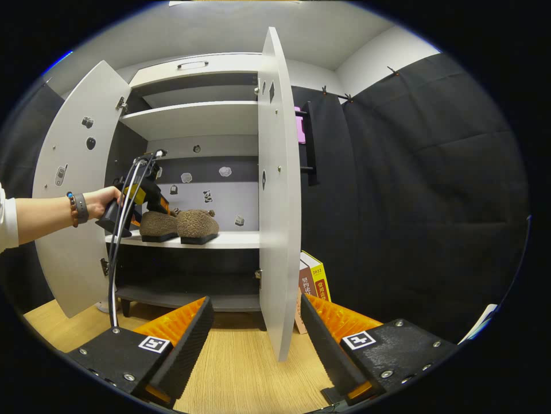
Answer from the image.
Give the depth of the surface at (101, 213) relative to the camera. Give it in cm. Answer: Approx. 24.2 centimetres
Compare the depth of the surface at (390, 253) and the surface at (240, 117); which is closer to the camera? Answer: The surface at (240, 117)
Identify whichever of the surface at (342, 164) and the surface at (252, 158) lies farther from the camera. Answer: The surface at (342, 164)
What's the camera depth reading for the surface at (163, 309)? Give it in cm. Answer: Approx. 45.4 centimetres
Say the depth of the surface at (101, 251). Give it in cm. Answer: Approx. 33.4 centimetres
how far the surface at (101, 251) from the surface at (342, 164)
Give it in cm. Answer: Approx. 115.2 centimetres
